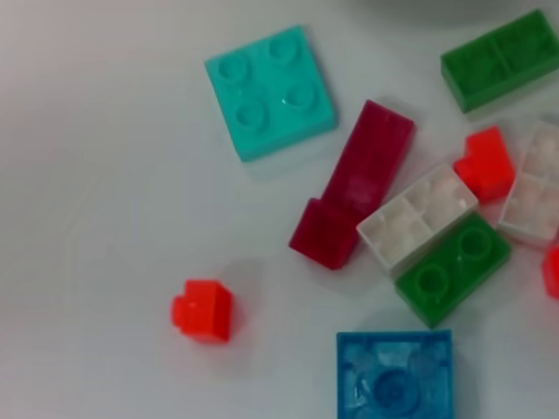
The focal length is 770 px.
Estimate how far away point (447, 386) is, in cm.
20.8
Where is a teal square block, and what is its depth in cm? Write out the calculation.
Position in the image: (271, 92)
Edges: (252, 42), (291, 145)
Size in pixels = √((291 - 252)² + (145 - 42)²) = 110 px
Physical size ≈ 3.3 cm
Distance = focal length × physical size / size in pixels = 770 × 3.3 / 110 = 23.1 cm
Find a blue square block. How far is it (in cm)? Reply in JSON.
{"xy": [397, 388], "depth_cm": 20.9}
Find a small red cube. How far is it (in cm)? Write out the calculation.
Position in the image: (201, 309)
Edges: (170, 312), (233, 312)
Size in pixels = 233 - 170 = 63 px
Physical size ≈ 1.9 cm
Distance = focal length × physical size / size in pixels = 770 × 1.9 / 63 = 23.2 cm
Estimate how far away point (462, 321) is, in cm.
22.1
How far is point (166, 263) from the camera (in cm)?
23.3
